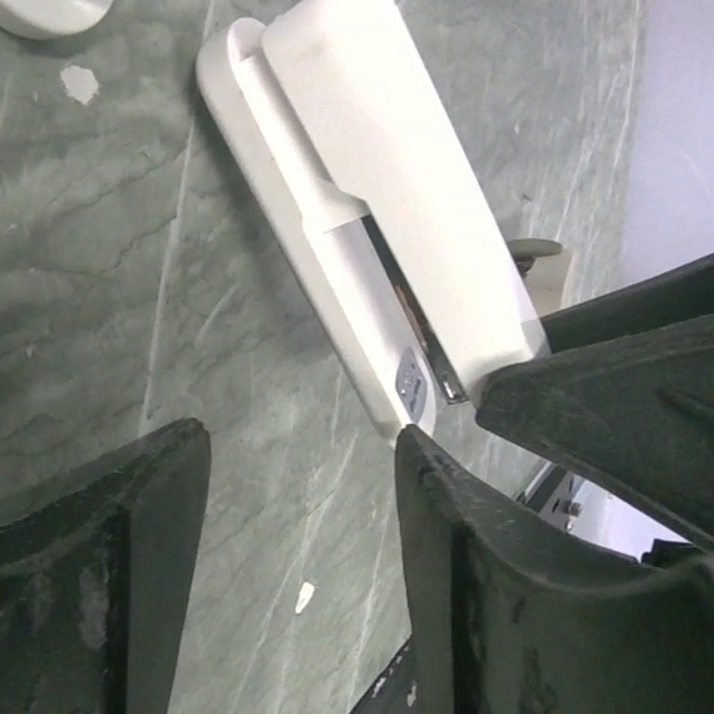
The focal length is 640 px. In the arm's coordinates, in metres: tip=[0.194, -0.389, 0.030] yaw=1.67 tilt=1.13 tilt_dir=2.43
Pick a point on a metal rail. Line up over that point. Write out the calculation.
Metal rail: at (433, 348)
Going straight down, the gripper lands at: (226, 419)
Gap right in the image: about 0.021 m
Gap up in the image: about 0.019 m
Image right, in the arm's axes = (cos(yaw), sin(yaw)) = (cos(1.67), sin(1.67)) = (-0.099, 0.995)
Image up, in the arm's axes = (-sin(yaw), cos(yaw)) = (-0.995, -0.099)
Move = gap right * image right + gap up * image up = 0.021 * (-0.099, 0.995) + 0.019 * (-0.995, -0.099) = (-0.021, 0.019) m
Target = tip + move = (0.194, -0.389) + (-0.021, 0.019) = (0.173, -0.370) m
Length of the move = sqrt((-0.021)^2 + 0.019^2) = 0.028 m
Lined up before the move (within 0.02 m)? 0.028 >= 0.02, so no
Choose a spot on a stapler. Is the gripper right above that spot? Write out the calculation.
Stapler: at (374, 208)
Going straight down, the gripper lands at: (226, 419)
Gap right in the image: about -0.001 m
Gap up in the image: about 0.050 m
Image right, in the arm's axes = (cos(yaw), sin(yaw)) = (cos(1.67), sin(1.67)) = (-0.099, 0.995)
Image up, in the arm's axes = (-sin(yaw), cos(yaw)) = (-0.995, -0.099)
Move = gap right * image right + gap up * image up = -0.001 * (-0.099, 0.995) + 0.050 * (-0.995, -0.099) = (-0.050, -0.006) m
Target = tip + move = (0.194, -0.389) + (-0.050, -0.006) = (0.144, -0.395) m
Length of the move = sqrt((-0.050)^2 + (-0.006)^2) = 0.050 m
Lined up (within 0.02 m)? 0.050 >= 0.02, so no
